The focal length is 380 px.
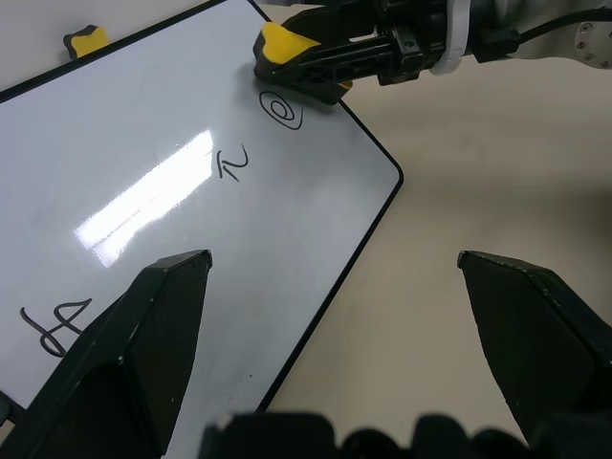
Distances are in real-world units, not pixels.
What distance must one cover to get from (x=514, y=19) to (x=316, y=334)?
0.234 meters

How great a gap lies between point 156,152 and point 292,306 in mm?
129

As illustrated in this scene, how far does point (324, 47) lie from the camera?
23.4 cm

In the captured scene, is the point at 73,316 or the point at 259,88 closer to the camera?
the point at 73,316

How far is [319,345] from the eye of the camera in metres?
0.242

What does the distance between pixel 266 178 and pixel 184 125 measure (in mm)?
62

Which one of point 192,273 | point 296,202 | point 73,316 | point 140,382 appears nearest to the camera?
point 140,382

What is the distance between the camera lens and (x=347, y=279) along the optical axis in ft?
0.905

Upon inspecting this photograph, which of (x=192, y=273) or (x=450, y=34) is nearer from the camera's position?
(x=192, y=273)

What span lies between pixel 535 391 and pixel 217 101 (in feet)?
0.787

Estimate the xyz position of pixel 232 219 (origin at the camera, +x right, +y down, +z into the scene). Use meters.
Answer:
(-0.046, -0.007, 0.237)

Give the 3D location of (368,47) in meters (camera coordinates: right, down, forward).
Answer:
(0.038, -0.111, 0.226)

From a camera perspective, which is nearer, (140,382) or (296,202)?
(140,382)

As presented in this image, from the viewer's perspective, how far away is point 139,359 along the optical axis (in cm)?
6.2

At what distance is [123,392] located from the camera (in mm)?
61

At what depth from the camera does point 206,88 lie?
25.1 centimetres

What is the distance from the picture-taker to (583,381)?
60mm

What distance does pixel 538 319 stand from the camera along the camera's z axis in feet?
0.230

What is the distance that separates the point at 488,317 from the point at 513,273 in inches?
0.63

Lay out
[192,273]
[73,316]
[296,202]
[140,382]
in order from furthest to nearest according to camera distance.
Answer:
[296,202] → [73,316] → [192,273] → [140,382]

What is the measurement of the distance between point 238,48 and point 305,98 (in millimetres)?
60

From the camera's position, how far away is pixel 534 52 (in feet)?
0.801

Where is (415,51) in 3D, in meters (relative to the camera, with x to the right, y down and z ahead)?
(0.065, -0.106, 0.221)
